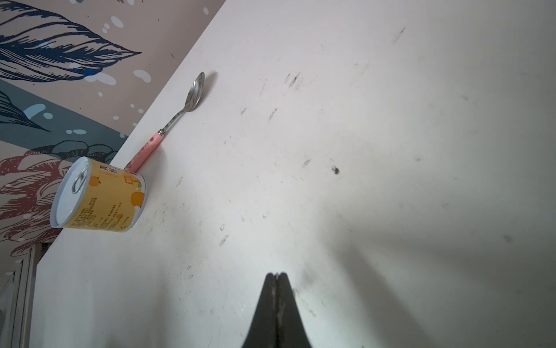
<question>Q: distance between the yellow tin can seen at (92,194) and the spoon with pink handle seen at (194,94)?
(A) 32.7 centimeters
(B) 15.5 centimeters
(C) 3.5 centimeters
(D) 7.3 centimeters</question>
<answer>(B) 15.5 centimeters</answer>
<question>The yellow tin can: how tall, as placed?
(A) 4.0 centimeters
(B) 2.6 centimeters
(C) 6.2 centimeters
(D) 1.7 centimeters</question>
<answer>(C) 6.2 centimeters</answer>
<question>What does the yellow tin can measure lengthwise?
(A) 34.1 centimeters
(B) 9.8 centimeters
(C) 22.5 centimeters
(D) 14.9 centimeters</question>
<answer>(B) 9.8 centimeters</answer>
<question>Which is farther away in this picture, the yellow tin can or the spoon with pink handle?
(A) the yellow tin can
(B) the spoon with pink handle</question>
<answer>(B) the spoon with pink handle</answer>
